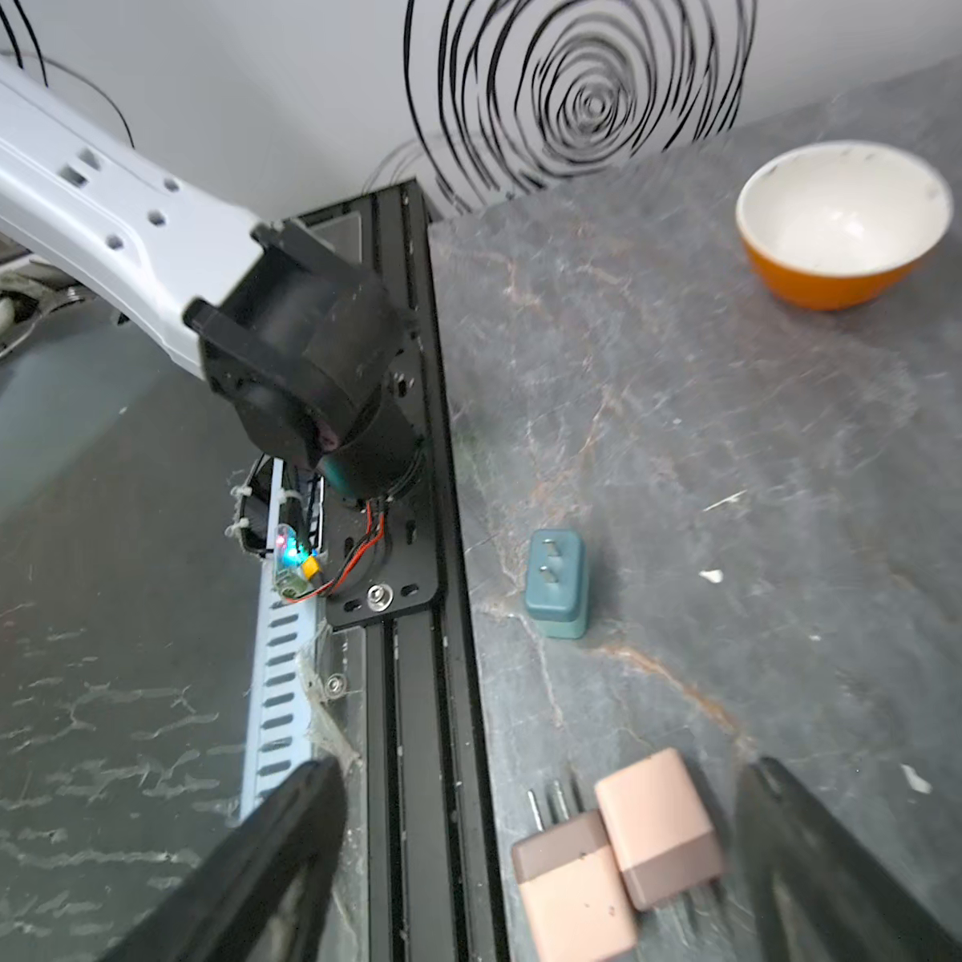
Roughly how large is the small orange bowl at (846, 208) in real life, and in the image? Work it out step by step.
Actual size ~ 12.3 cm
Edge pixels: (749, 257), (944, 180)
Apparent size = sqrt((944 - 749)**2 + (257 - 180)**2) = 210 px
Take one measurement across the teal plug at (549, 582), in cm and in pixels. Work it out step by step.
Actual size ~ 3.0 cm
Edge pixels: (526, 582), (589, 584)
Apparent size = sqrt((589 - 526)**2 + (584 - 582)**2) = 63 px
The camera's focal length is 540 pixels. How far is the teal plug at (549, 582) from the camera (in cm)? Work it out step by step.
Distance from the camera = focal length * actual size / apparent size = 540 * 3.0 / 63 = 25.7 cm
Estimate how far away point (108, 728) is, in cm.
31.4
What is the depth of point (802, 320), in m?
0.363
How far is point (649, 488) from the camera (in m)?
0.325
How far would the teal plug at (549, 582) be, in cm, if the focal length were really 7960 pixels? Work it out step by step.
Distance from the camera = focal length * actual size / apparent size = 7960 * 3.0 / 63 = 379.0 cm
